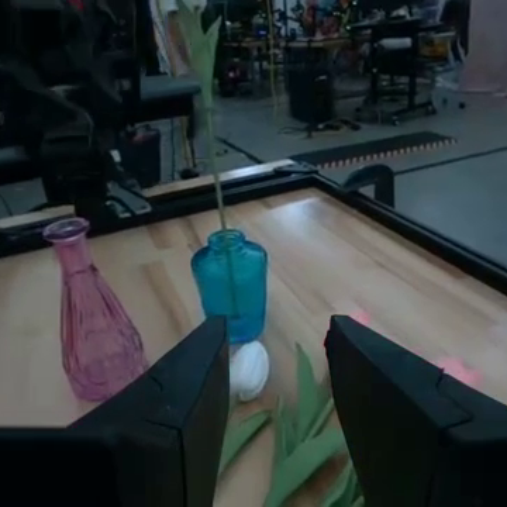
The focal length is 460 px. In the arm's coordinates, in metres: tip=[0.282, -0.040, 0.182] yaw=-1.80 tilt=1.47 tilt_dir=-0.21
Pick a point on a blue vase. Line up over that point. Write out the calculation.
Blue vase: pixel (230, 286)
Going straight down, the gripper lands: below the picture
Gap right in the picture ≈ -0.036 m
Gap up in the picture ≈ 0.250 m
Picture right, in the arm's axes = (cos(yaw), sin(yaw)) = (cos(-1.80), sin(-1.80)) = (-0.227, -0.974)
Picture up, in the arm's axes = (-sin(yaw), cos(yaw)) = (0.974, -0.227)
Move = gap right × picture right + gap up × picture up = -0.036 × (-0.227, -0.974) + 0.250 × (0.974, -0.227) = (0.252, -0.022) m
Target = tip + move = (0.282, -0.040) + (0.252, -0.022) = (0.534, -0.062) m
Length of the move = √(0.252² + (-0.022)²) = 0.253 m
Lined up to begin with (within 0.02 m)? 0.253 ≥ 0.02, so no
